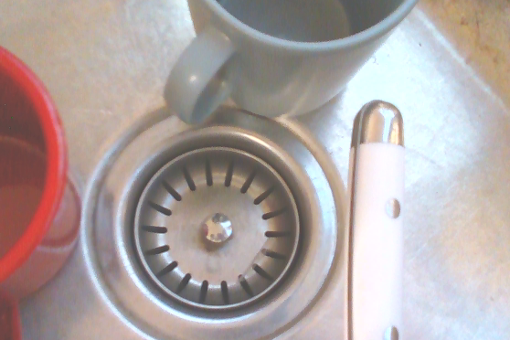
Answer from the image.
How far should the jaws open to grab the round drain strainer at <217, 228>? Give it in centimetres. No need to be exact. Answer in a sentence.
The round drain strainer at <217, 228> has a width of 8 centimeters.
